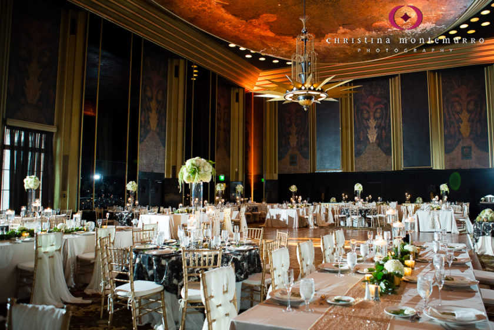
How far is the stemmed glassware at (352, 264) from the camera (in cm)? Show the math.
Opposite edges: (351, 251), (351, 273)
Physical size: about 16.6 cm
Size in pixels = 273 - 251 = 22 px
Focal length: about 370 px
Distance from the camera = focal length * physical size / size in pixels = 370 * 16.6 / 22 = 279.2 cm
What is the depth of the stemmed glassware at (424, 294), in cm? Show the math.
Opposite edges: (424, 275), (423, 308)
Physical size: about 18.0 cm
Size in pixels = sqrt((424 - 423)^2 + (308 - 275)^2) = 33 px
Distance from the camera = focal length * physical size / size in pixels = 370 * 18.0 / 33 = 201.8 cm
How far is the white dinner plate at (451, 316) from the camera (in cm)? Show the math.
Opposite edges: (423, 311), (487, 318)
Physical size: about 34.1 cm
Size in pixels = sqrt((487 - 423)^2 + (318 - 311)^2) = 64 px
Distance from the camera = focal length * physical size / size in pixels = 370 * 34.1 / 64 = 197.1 cm
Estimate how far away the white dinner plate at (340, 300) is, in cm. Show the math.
Opposite edges: (326, 300), (354, 300)
Physical size: about 17.5 cm
Size in pixels = 354 - 326 = 28 px
Distance from the camera = focal length * physical size / size in pixels = 370 * 17.5 / 28 = 231.2 cm
